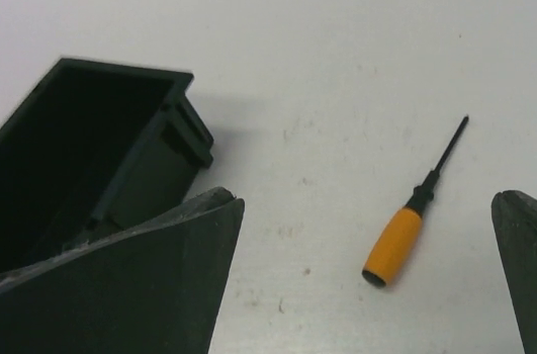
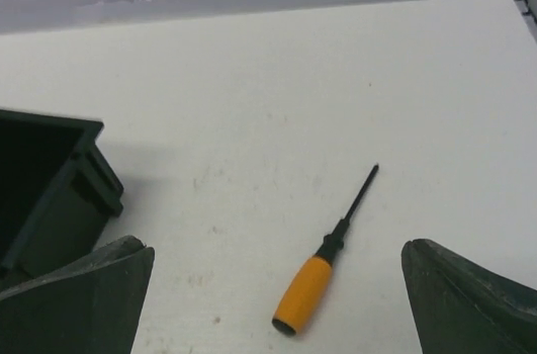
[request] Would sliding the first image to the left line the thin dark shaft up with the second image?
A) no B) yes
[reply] B) yes
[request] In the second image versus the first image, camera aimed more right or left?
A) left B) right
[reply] B) right
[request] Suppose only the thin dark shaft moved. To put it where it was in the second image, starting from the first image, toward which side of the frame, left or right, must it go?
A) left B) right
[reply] A) left
